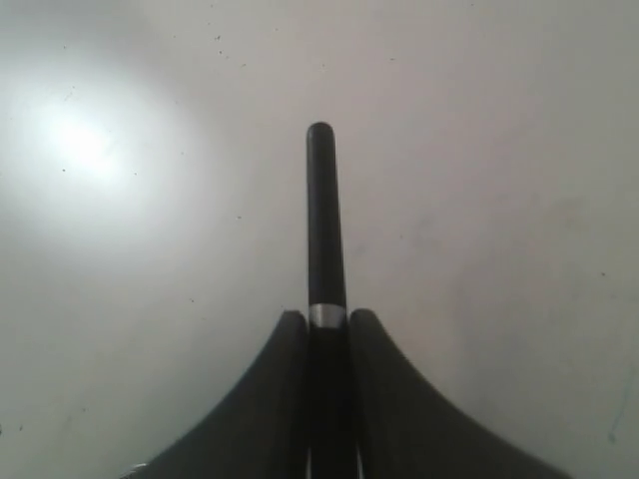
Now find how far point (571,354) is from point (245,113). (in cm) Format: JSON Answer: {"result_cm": 20.4}
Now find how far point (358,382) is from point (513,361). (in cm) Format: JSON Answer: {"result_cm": 8.4}
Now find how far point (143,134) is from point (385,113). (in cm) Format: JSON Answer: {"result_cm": 17.3}
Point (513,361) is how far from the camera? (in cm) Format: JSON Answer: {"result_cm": 15.4}
